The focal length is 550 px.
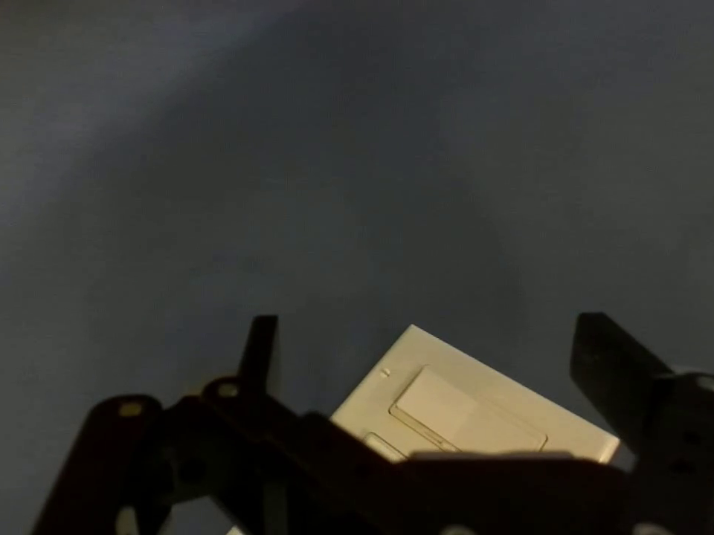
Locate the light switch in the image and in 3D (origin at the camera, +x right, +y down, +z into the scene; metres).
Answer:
(439, 405), at (0.039, 0.067, 0.267)

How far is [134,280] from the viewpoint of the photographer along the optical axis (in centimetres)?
37.6

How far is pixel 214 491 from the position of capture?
11.5cm

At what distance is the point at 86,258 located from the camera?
1.323ft

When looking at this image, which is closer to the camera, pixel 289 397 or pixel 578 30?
pixel 289 397

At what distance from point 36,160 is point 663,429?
22.32 inches

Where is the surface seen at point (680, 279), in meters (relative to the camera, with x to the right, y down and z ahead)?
(0.173, 0.007, 0.305)

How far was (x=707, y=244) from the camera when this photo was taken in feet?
1.04

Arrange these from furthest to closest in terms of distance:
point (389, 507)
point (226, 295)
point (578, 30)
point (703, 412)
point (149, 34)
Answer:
point (149, 34), point (578, 30), point (226, 295), point (703, 412), point (389, 507)

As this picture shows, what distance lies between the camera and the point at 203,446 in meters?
0.11

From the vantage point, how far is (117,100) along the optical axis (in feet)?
1.83

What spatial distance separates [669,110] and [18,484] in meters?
0.48

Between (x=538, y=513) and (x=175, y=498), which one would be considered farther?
(x=175, y=498)

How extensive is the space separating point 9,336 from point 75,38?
1.630ft

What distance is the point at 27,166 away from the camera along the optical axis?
20.02 inches

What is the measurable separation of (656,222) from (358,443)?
302 millimetres

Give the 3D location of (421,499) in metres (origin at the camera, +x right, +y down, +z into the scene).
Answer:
(0.009, 0.032, 0.076)

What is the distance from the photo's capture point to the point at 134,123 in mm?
518
